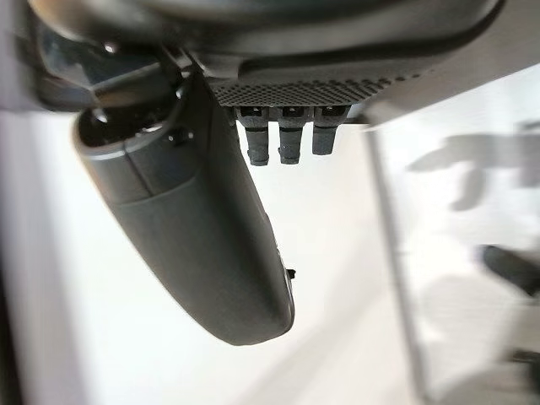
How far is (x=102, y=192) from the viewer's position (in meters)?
0.051

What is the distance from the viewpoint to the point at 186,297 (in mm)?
69

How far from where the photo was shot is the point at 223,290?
69 mm

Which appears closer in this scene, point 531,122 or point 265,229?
point 265,229

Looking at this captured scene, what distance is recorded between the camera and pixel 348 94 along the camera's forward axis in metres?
0.075

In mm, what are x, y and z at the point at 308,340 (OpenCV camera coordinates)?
(68, 223, 442)

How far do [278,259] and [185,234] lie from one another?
0.036m

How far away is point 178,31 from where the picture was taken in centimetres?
4.3

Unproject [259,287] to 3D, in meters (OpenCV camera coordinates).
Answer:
(-0.003, 0.022, 0.073)

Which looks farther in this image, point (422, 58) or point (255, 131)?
point (255, 131)

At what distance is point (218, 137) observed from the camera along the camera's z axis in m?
0.056

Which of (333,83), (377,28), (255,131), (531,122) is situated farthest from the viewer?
(531,122)

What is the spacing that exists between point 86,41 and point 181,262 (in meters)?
0.046

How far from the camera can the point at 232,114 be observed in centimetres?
12.0

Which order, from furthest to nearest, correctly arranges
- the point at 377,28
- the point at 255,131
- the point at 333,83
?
the point at 255,131 → the point at 333,83 → the point at 377,28

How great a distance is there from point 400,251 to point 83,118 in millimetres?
816

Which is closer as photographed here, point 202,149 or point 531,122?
point 202,149

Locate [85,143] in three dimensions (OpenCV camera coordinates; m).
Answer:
(-0.034, -0.013, 0.048)

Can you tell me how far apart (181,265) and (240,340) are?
4.1cm

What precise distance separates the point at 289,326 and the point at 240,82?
8.3cm

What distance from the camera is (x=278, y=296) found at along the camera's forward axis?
8.2 centimetres

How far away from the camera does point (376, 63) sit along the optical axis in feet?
0.177
